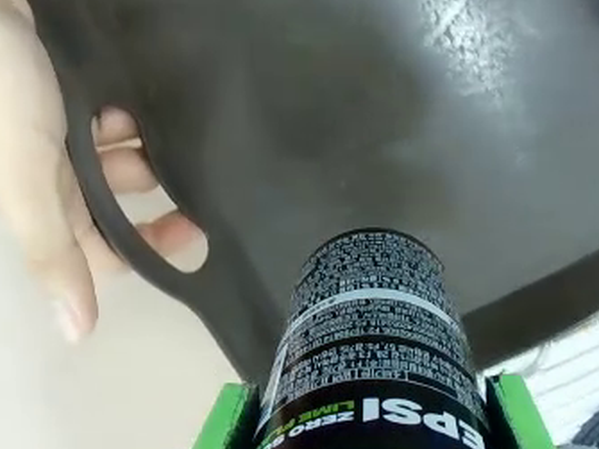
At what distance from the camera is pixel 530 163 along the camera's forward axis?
0.936 ft

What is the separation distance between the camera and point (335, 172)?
294 mm

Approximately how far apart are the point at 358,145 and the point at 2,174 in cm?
15.2

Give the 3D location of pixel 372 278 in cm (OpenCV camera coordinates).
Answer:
(1.9, 1.4, 16.8)

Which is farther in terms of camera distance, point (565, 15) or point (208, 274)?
point (208, 274)

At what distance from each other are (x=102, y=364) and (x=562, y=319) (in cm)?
38.6

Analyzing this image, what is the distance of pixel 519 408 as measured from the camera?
125 millimetres

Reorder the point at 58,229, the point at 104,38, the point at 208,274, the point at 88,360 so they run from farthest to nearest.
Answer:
the point at 88,360 > the point at 208,274 > the point at 104,38 > the point at 58,229

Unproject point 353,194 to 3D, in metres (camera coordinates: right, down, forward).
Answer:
(0.025, -0.014, 0.298)

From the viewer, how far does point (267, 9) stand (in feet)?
0.871

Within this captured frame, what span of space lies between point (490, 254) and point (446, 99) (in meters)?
0.081

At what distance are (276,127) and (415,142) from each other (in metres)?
0.062

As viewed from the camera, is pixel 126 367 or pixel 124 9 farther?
pixel 126 367

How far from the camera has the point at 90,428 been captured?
0.565 metres

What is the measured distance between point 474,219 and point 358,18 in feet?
0.353

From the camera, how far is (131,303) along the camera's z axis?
0.506 meters

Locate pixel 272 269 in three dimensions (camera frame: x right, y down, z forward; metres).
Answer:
(-0.013, 0.022, 0.317)

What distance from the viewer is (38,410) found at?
1.845 ft

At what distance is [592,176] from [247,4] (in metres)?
0.177

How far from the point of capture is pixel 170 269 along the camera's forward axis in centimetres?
29.2

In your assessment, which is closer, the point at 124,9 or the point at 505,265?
the point at 124,9

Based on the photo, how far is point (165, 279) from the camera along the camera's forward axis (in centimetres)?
28.9

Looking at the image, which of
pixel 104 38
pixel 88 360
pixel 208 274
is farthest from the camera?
pixel 88 360
